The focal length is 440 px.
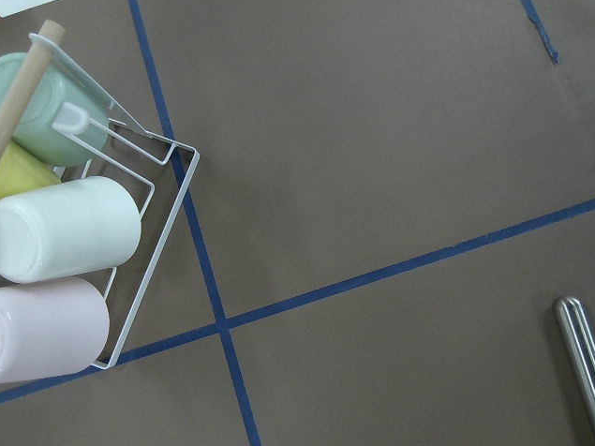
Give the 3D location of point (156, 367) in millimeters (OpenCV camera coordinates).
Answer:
(-135, 138, 414)

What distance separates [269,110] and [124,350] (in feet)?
0.92

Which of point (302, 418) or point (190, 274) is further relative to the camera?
point (190, 274)

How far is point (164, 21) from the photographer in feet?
1.56

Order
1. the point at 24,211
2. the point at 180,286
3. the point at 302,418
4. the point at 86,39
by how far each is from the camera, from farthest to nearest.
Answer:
the point at 86,39 → the point at 180,286 → the point at 302,418 → the point at 24,211

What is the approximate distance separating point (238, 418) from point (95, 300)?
0.17 meters

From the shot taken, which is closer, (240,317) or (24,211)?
(24,211)

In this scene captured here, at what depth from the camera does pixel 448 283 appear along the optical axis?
41.3 centimetres

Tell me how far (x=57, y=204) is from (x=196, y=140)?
183 millimetres

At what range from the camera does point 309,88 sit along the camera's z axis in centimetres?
45.4

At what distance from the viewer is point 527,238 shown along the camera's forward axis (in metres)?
0.42

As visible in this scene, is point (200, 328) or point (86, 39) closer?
point (200, 328)

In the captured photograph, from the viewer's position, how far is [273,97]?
45.4 centimetres

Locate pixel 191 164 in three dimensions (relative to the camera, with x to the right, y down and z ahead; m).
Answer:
(-0.107, -0.059, 0.441)

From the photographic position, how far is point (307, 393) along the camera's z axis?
403 millimetres

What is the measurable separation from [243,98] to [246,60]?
0.04 metres

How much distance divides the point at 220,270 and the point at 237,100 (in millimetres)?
177

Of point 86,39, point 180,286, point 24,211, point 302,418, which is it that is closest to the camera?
point 24,211

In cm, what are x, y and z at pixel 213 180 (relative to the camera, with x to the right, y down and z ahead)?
(-8.6, -4.3, 44.3)

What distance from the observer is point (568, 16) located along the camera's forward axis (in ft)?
1.49

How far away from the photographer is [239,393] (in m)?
0.41

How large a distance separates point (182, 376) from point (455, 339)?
25.9cm

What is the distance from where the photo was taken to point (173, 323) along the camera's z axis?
0.42 m
